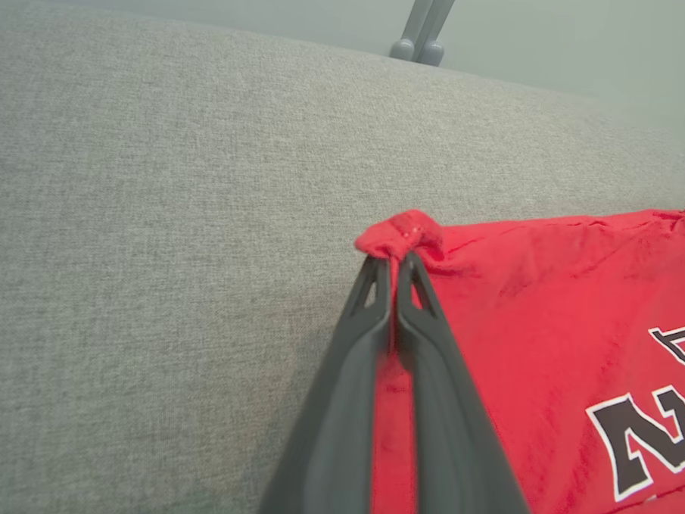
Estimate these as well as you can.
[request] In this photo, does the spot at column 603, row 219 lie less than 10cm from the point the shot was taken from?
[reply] No
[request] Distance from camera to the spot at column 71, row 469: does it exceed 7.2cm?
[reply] Yes
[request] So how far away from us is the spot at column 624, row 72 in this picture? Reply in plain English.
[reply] In this image, the depth of the spot at column 624, row 72 is roughly 68.9cm.
